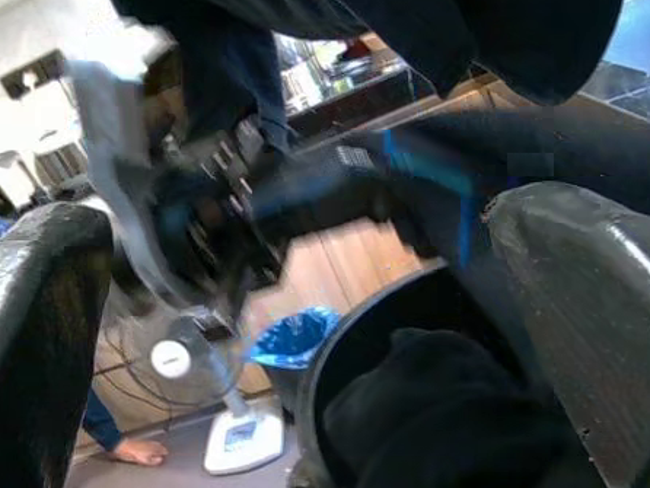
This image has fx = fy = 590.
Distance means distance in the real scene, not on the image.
The point at (x=69, y=402) to the point at (x=69, y=386), how far? Roughly is fine.
=> 2 millimetres
Does the point at (x=241, y=21) appear closer to the camera than the point at (x=69, y=386) in this picture?
=> Nope
Estimate the distance from the camera to the point at (x=163, y=152). Roughly is fine.
=> 217 millimetres
Length of the straight line joining the point at (x=163, y=152) and the point at (x=241, y=21)? Roughly is fine.
=> 370 millimetres
hey which is further back, the point at (x=446, y=450) or the point at (x=69, y=402)
=> The point at (x=446, y=450)
The point at (x=417, y=60) and the point at (x=633, y=484): which of them is farther from the lens?
=> The point at (x=417, y=60)
